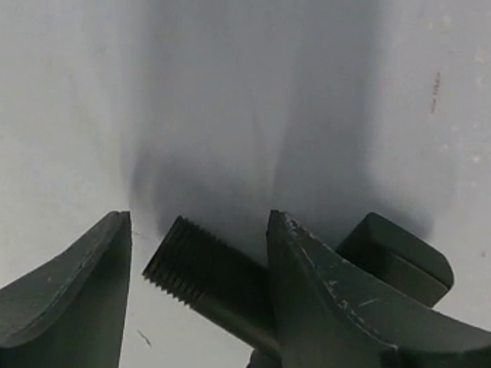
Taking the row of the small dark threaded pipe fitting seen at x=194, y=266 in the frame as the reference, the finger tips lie above it.
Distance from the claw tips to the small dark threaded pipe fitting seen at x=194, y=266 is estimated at 0.5 in.
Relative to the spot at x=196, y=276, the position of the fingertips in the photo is higher.
